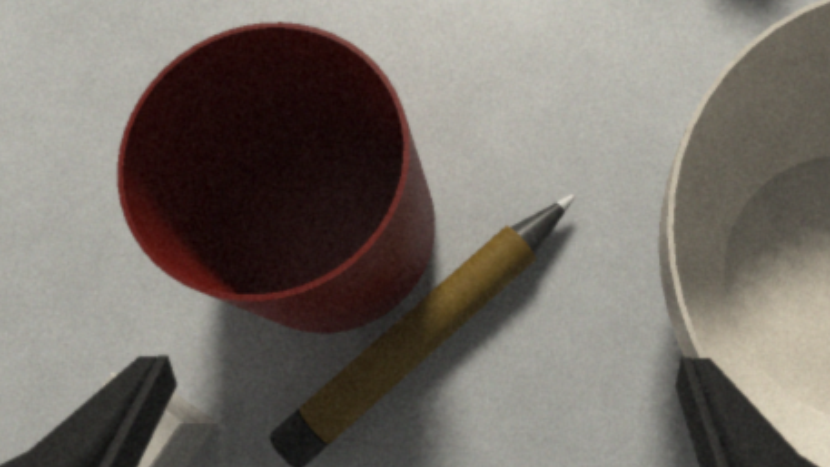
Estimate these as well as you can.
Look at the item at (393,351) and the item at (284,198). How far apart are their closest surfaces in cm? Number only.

0.6

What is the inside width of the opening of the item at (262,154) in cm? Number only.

8.1

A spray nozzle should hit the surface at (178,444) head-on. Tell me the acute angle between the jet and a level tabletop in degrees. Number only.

1

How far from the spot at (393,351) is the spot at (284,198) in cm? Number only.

7.7

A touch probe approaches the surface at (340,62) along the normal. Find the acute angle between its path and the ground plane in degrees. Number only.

1

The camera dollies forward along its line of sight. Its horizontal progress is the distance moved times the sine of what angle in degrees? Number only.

17

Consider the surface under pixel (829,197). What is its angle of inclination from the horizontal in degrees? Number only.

0

